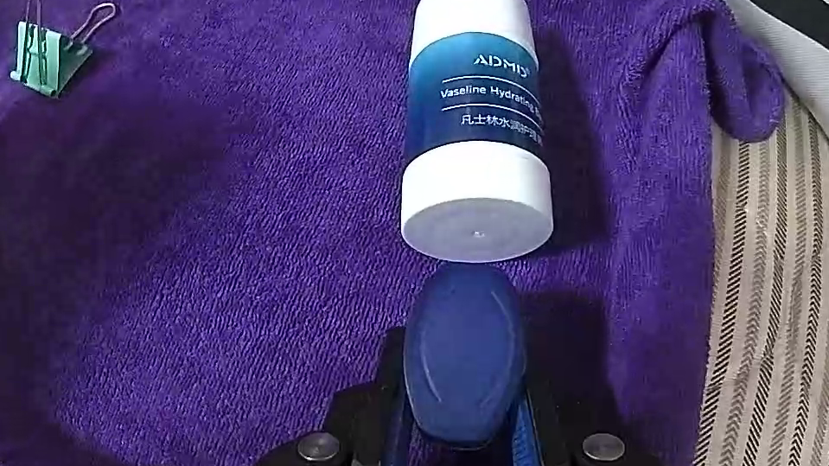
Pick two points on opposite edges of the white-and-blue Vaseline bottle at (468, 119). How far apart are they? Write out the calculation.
Actual size ≈ 3.2 cm
Opposite edges: (407, 119), (542, 119)
Apparent size = 542 − 407 = 135 px
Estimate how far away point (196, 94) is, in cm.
16.4
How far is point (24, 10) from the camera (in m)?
0.183
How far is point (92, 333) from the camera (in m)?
0.124
